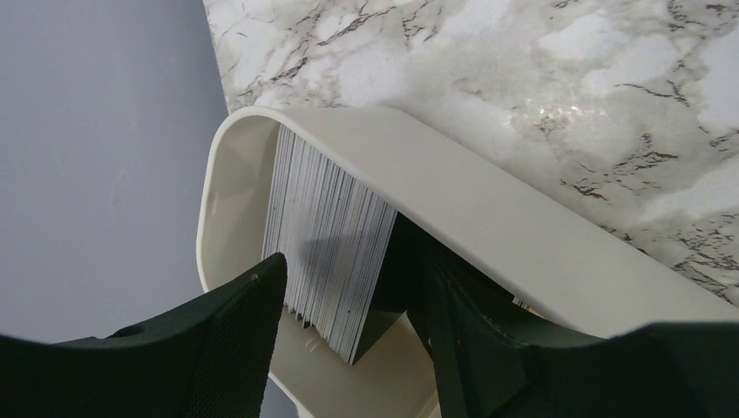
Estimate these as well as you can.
Estimate the distance from the camera to the spot at 61,268. Measure in millimeters. -> 211 mm.
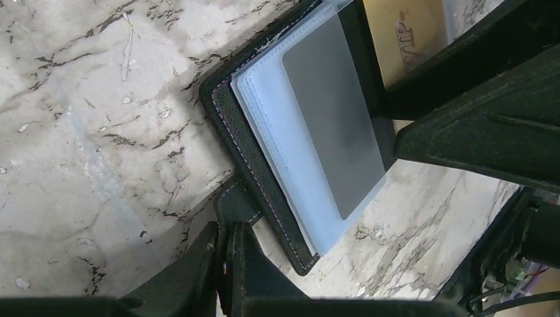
Estimate the distance from the camera to the spot at 528,260. Measure in millimeters. -> 413 mm.
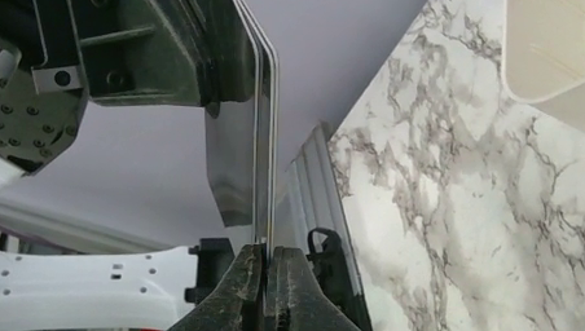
Estimate the distance from the camera to the spot at 401,38. Measure in millimeters. -> 671 mm.
